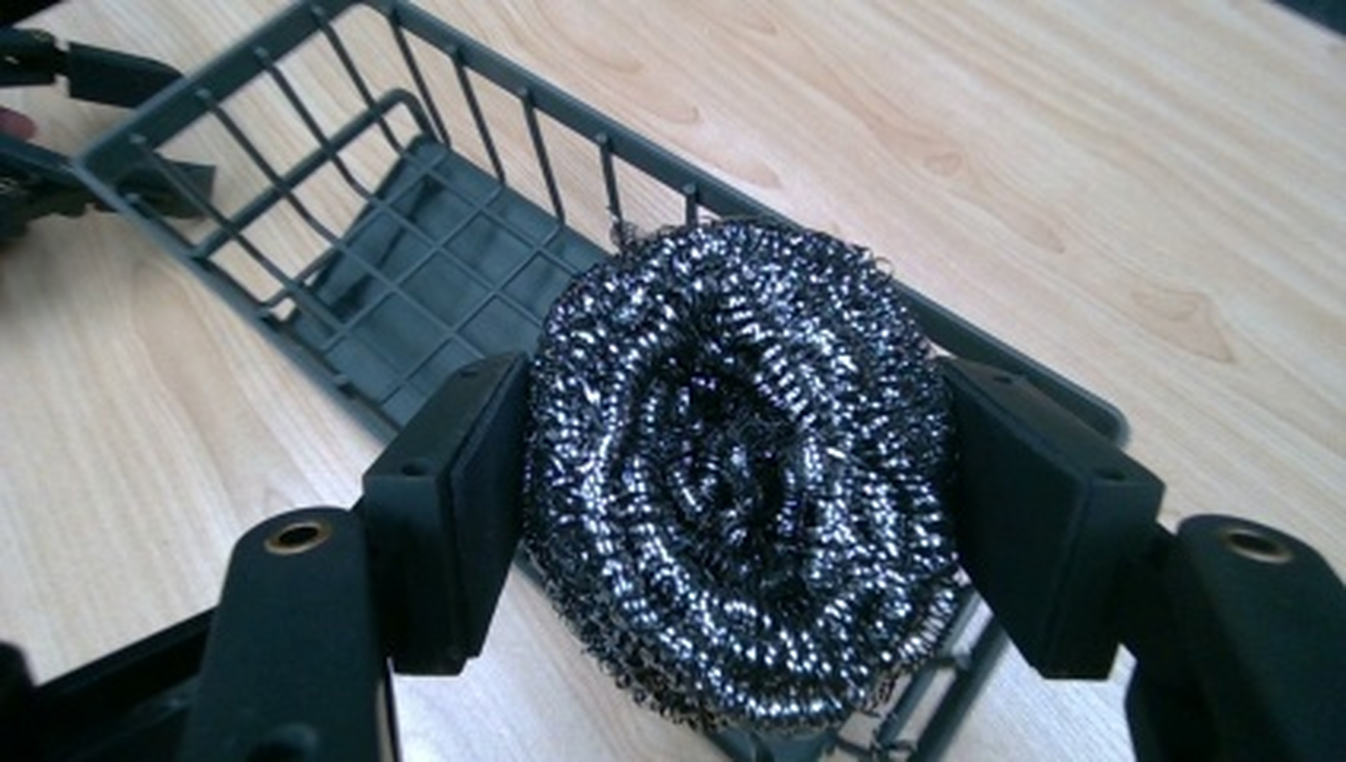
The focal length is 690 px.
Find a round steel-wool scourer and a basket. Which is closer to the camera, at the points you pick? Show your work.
Round steel-wool scourer: at (741, 436), depth ≈ 8.8 cm
Basket: at (414, 204), depth ≈ 24.6 cm
Depths: 8.8 < 24.6
Closer: round steel-wool scourer
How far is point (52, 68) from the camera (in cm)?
28.3
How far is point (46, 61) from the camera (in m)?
0.280
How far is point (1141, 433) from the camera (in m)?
0.231
